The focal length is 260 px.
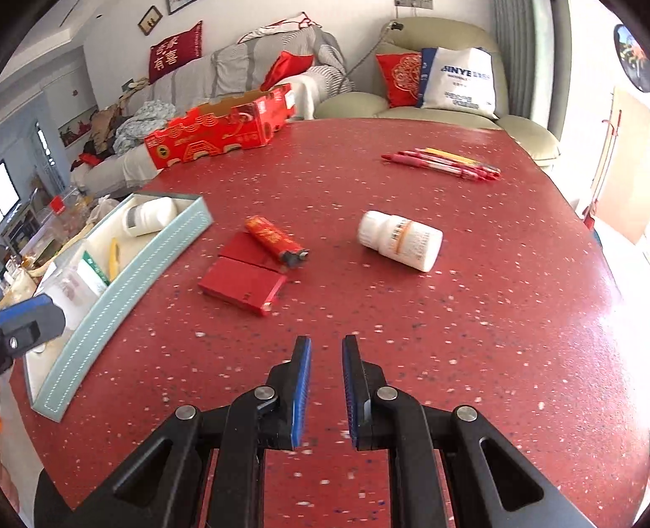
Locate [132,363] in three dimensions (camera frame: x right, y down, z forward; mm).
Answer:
(-159, 78, 156)

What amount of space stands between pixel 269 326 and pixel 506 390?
0.529 feet

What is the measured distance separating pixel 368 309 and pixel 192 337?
0.130m

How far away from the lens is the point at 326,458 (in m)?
0.107

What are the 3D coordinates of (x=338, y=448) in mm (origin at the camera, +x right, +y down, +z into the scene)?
(7, 96, 110)

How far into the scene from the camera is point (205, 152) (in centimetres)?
45.1

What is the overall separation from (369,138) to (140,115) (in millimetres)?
2075

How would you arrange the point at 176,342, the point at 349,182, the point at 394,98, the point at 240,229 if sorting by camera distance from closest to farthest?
the point at 176,342 → the point at 240,229 → the point at 349,182 → the point at 394,98

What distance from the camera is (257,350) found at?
0.159 meters

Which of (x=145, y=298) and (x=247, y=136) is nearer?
(x=145, y=298)

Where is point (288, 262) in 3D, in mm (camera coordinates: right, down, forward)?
(-26, -1, 185)

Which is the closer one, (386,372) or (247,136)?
(386,372)

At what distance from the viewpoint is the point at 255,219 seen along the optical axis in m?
0.227

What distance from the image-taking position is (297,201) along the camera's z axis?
0.909ft

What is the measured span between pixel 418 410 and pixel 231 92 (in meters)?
1.940

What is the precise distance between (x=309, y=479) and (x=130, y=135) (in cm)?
220.1

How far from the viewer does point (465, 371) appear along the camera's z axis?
0.422ft

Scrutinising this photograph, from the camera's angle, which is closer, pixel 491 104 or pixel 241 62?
pixel 491 104

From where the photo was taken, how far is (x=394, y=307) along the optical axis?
16.9 cm

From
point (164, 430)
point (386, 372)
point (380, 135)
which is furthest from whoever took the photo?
point (380, 135)

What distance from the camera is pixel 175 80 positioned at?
1.446 metres

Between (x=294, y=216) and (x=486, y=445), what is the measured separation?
24.4cm

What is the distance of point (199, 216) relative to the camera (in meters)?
0.248
